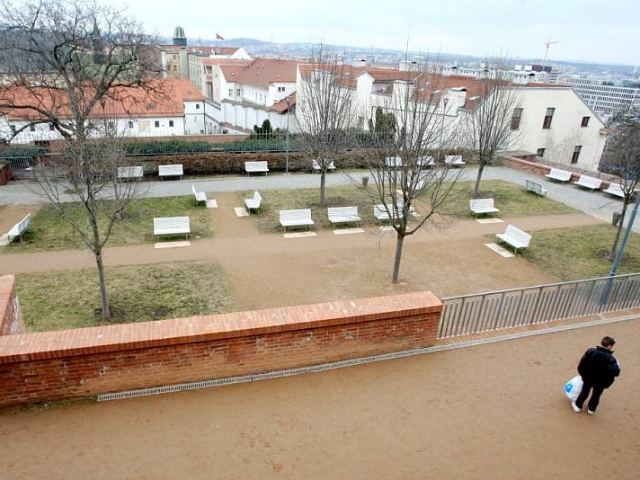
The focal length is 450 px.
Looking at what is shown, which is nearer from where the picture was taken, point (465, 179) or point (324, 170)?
point (324, 170)

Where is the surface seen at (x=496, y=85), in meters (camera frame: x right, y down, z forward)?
(7.13, -6.23, 18.23)

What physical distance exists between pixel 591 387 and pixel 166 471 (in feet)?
16.6

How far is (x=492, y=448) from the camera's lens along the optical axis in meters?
5.06

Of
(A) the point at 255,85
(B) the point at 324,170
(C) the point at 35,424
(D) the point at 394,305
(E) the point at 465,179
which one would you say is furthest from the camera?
(A) the point at 255,85

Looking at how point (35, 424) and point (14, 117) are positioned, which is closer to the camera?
point (35, 424)

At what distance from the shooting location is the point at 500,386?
610 cm

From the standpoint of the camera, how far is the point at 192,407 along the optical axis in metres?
5.33

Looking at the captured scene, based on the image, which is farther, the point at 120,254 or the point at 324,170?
the point at 324,170

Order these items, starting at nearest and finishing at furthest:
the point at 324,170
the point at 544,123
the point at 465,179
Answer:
1. the point at 324,170
2. the point at 465,179
3. the point at 544,123

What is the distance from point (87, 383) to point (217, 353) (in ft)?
5.02

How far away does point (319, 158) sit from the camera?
1675 cm

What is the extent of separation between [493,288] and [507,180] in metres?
13.0

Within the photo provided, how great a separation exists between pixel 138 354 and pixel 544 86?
32.6 m

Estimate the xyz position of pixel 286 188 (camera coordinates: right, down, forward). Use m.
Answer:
(-1.47, -2.25, 19.46)

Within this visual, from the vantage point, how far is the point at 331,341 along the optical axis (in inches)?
240

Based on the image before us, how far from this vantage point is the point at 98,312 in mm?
9228

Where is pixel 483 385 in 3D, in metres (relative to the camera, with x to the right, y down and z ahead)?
(2.21, 1.97, 6.12)

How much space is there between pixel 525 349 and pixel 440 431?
8.37ft

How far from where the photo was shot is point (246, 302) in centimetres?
999

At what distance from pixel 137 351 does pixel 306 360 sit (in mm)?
2162

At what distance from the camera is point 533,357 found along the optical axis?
6809mm

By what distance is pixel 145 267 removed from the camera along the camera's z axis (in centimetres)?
1151
